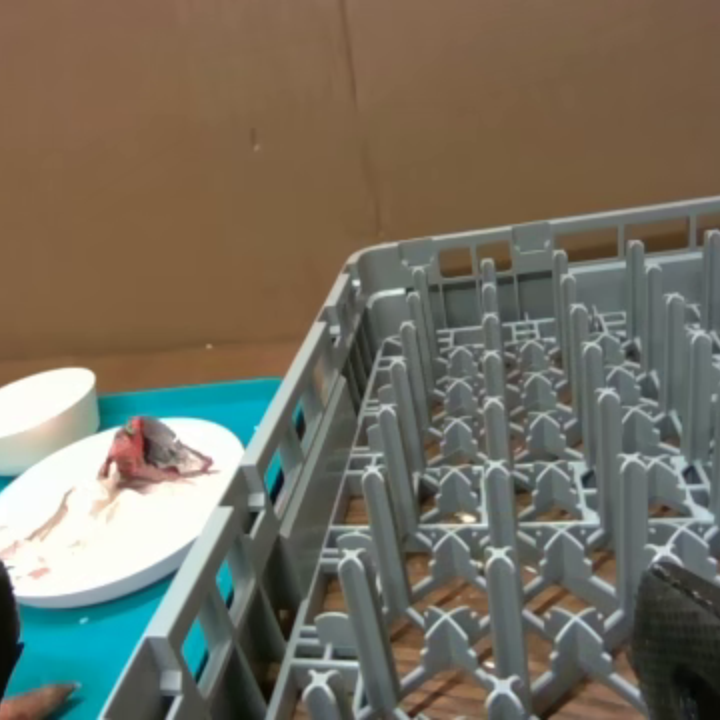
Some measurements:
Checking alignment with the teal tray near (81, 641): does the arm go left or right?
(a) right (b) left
(b)
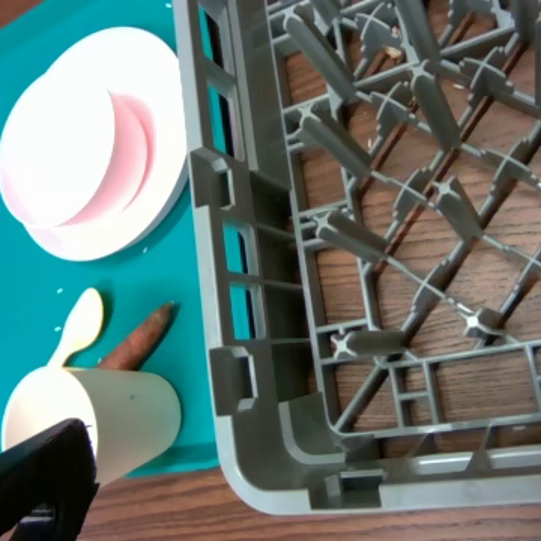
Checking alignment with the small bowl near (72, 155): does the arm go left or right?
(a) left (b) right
(a)
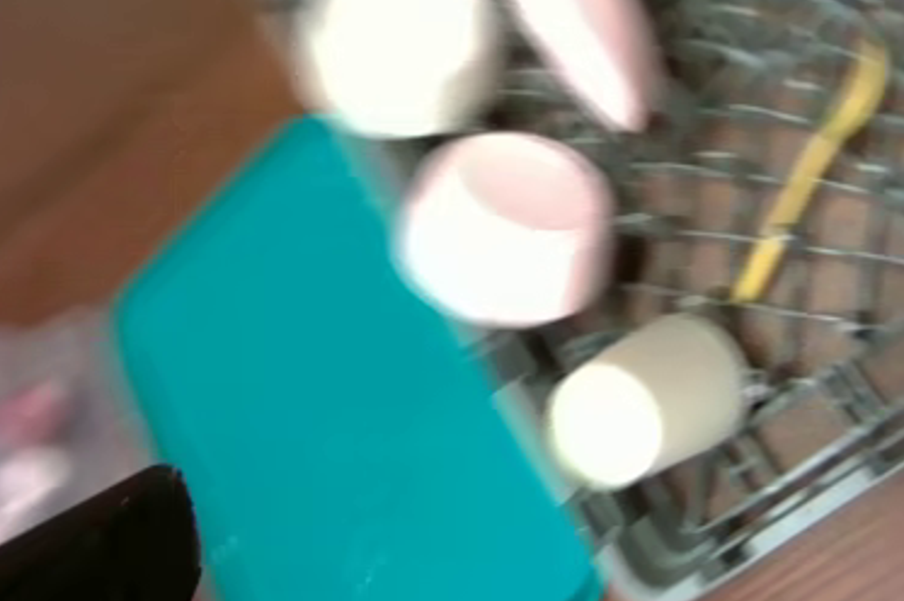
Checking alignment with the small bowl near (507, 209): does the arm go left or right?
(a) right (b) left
(b)
